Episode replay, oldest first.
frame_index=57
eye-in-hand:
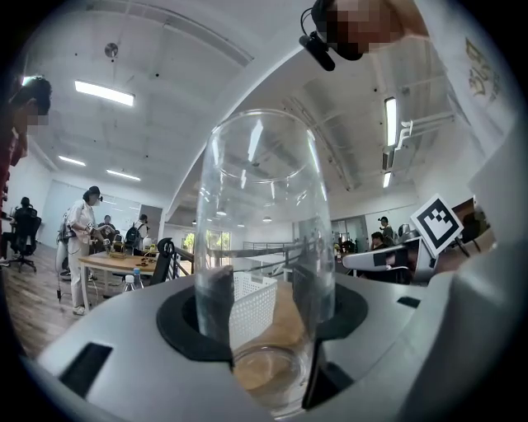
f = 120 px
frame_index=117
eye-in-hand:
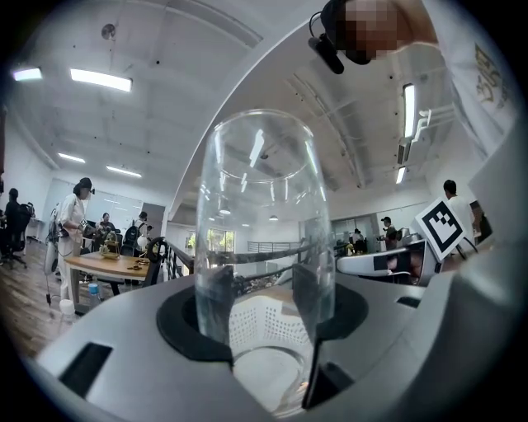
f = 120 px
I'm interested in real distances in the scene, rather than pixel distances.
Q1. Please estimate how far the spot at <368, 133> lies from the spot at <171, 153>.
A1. It's about 5.45 meters.

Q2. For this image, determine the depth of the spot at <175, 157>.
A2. About 3.40 meters from the camera.

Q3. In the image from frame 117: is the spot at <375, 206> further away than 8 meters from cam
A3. No.

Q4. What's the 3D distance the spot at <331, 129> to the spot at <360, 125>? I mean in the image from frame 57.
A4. Best guess: 0.73 meters.

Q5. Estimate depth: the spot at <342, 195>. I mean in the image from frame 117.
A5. Estimated at 5.41 meters.

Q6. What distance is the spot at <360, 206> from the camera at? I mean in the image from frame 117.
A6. Estimated at 4.77 meters.

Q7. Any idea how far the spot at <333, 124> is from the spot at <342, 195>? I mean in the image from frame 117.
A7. ~4.21 meters

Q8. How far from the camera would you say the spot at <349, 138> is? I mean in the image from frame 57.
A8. I'd estimate 2.51 meters.

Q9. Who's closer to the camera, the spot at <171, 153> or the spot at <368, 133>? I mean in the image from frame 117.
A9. Pretty sure it's the spot at <368, 133>.

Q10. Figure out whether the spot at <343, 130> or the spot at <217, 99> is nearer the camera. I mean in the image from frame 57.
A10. It's the spot at <217, 99>.

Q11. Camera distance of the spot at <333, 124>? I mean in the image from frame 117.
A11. 2.13 meters or so.

